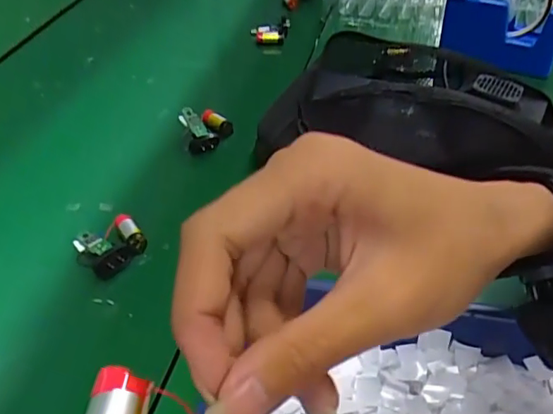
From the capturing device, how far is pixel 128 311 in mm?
404

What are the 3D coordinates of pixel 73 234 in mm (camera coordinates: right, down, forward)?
(-173, 23, 449)

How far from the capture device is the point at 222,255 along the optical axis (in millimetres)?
148

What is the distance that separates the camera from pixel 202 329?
0.145 metres

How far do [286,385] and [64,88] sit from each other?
2.070 ft

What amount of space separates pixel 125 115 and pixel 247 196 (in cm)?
54.0

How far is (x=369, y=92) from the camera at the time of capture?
1.542ft

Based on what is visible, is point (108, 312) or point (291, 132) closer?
point (108, 312)

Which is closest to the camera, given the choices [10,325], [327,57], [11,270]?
[10,325]

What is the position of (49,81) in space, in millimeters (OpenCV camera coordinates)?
(-286, -158, 661)

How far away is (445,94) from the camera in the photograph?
1.498 ft

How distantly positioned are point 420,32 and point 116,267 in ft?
1.780

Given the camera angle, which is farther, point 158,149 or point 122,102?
point 122,102

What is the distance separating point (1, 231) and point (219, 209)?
0.399 m

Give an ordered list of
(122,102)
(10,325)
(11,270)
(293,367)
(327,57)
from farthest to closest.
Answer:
1. (122,102)
2. (327,57)
3. (11,270)
4. (10,325)
5. (293,367)

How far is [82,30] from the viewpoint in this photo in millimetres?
692

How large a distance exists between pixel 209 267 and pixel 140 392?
0.039 metres

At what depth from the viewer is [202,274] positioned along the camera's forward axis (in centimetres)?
14.5

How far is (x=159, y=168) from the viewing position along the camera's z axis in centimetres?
57.5

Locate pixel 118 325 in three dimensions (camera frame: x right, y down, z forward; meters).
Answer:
(-0.120, 0.090, 0.396)

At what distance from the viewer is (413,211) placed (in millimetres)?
160

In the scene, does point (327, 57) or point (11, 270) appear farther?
point (327, 57)

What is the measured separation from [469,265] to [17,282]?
1.213ft
